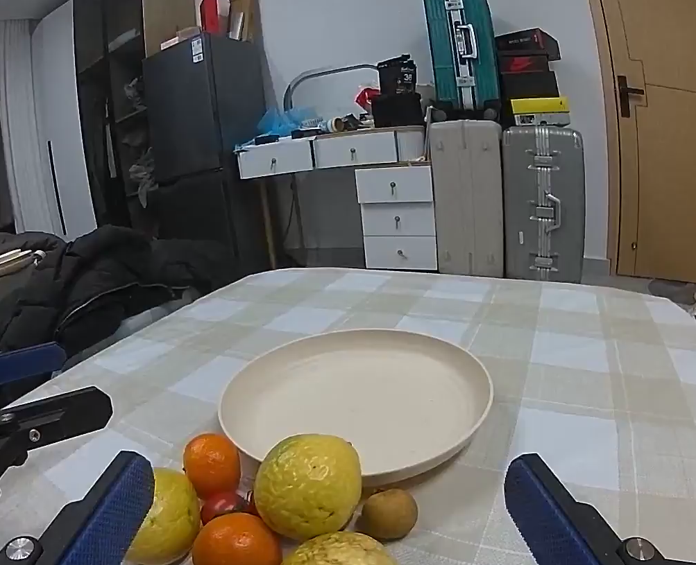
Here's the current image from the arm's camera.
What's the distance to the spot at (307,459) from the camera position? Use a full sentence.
Looking through the camera, the spot at (307,459) is about 0.18 metres away.
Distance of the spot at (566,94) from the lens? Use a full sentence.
The z-distance from the camera to the spot at (566,94) is 1.85 metres.
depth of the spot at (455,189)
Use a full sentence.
The spot at (455,189) is at a depth of 1.82 metres.
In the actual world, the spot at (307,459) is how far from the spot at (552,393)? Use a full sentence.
The segment joining the spot at (307,459) and the spot at (552,393) has a length of 0.23 metres.
